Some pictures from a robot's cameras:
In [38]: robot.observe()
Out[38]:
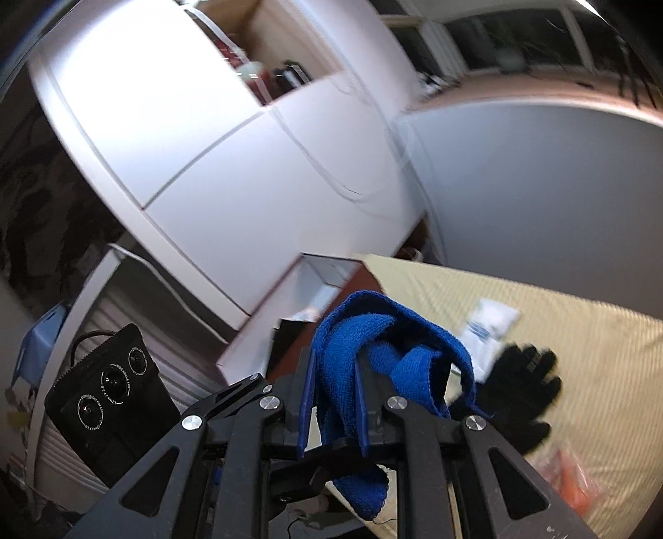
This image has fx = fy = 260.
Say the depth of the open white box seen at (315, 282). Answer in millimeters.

The open white box seen at (315, 282) lies at roughly 583 millimeters from the camera.

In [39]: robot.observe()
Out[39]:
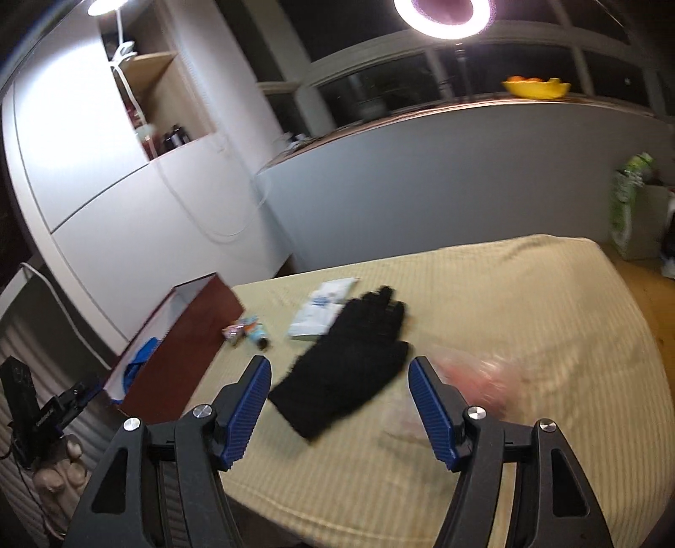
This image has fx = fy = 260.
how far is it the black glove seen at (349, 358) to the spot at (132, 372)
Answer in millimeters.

Measured in 3D, the distance from the black glove seen at (349, 358) to the spot at (132, 372) is 357 millimeters.

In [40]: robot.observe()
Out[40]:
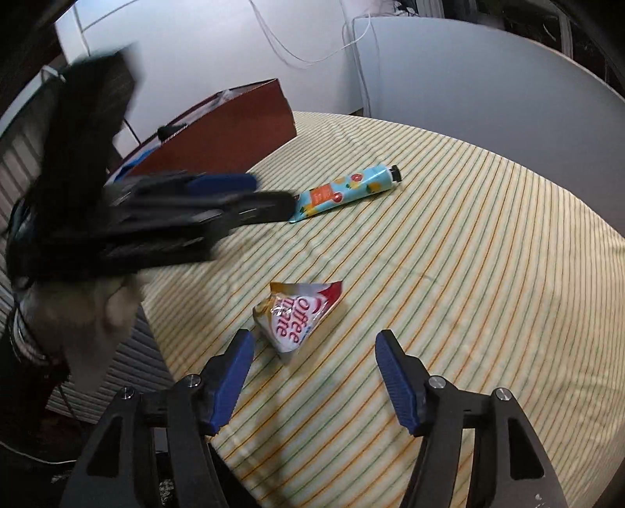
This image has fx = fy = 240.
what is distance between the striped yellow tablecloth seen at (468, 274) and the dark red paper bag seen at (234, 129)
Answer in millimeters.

Straight-line distance, the striped yellow tablecloth seen at (468, 274) to the dark red paper bag seen at (234, 129): 303 millimeters.

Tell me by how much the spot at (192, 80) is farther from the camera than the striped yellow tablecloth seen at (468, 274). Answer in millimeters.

Along the viewing axis, the spot at (192, 80) lies beyond the striped yellow tablecloth seen at (468, 274) by 141 millimeters.

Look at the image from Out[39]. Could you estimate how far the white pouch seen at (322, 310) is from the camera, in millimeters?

In camera coordinates, the white pouch seen at (322, 310) has a depth of 375 millimeters.

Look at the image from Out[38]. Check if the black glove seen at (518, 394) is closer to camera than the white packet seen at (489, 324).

yes

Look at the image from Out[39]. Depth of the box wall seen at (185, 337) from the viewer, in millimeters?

In camera coordinates, the box wall seen at (185, 337) has a depth of 365 millimeters.

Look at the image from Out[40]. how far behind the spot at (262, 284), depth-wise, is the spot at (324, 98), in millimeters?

Compared with the spot at (262, 284), the spot at (324, 98) is farther from the lens by 335 millimeters.

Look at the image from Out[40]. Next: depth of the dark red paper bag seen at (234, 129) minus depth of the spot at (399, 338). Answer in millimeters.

The extra depth of the dark red paper bag seen at (234, 129) over the spot at (399, 338) is 114 millimeters.

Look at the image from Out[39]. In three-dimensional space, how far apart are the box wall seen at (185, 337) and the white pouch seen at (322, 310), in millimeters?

In the real scene, the box wall seen at (185, 337) and the white pouch seen at (322, 310) are separated by 229 millimeters, point to point.

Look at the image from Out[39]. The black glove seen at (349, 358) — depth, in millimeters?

From where the picture was taken, the black glove seen at (349, 358) is about 274 millimeters away.

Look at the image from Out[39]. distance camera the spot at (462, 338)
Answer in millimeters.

The camera's distance to the spot at (462, 338) comes out to 254 millimeters.

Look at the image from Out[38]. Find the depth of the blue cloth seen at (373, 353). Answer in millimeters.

Seen from the camera, the blue cloth seen at (373, 353) lies at a depth of 123 millimeters.

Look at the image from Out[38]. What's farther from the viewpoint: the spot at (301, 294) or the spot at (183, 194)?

Comparing the spot at (183, 194) and the spot at (301, 294), the more distant object is the spot at (301, 294).

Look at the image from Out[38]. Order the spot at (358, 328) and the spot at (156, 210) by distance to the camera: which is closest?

The nearer to the camera, of the spot at (358, 328) and the spot at (156, 210), is the spot at (358, 328).

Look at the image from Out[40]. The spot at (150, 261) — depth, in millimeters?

The photo places the spot at (150, 261) at a depth of 86 millimeters.

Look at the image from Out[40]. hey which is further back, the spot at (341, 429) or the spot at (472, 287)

From the camera's viewpoint, the farther of the spot at (341, 429) and the spot at (472, 287) is the spot at (472, 287).

